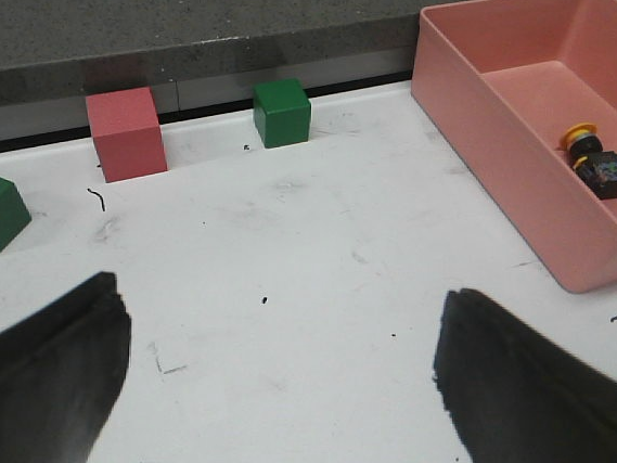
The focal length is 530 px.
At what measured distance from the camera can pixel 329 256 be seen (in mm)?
471

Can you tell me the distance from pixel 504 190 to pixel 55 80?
42.8cm

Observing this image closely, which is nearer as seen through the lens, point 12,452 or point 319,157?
point 12,452

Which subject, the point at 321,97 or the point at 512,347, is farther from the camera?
the point at 321,97

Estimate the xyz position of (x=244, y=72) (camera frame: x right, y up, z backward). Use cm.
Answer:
(-6.7, 16.6, -54.5)

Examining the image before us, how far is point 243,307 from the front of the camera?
433 millimetres

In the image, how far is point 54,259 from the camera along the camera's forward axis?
1.471 feet

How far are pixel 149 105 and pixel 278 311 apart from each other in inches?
8.95

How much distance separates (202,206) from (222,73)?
14.5cm

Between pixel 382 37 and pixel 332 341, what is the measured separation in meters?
0.335

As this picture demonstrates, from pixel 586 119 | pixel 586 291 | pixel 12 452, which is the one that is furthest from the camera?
pixel 586 119

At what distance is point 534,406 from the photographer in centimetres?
8.3

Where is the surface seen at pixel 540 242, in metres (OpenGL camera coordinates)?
(0.202, -0.009, -0.474)

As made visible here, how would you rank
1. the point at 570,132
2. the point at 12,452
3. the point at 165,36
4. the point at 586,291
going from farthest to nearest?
1. the point at 570,132
2. the point at 165,36
3. the point at 586,291
4. the point at 12,452

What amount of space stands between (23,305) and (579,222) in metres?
0.438

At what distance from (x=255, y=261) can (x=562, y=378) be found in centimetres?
39.2

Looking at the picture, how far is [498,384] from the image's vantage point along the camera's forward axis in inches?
3.61

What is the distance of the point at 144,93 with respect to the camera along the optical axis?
0.498 m

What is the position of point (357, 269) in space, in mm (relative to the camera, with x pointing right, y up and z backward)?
(42, -33, -465)

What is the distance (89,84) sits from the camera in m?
0.495

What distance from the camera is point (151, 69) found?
1.653 feet

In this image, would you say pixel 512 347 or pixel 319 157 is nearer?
pixel 512 347

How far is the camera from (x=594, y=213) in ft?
1.319
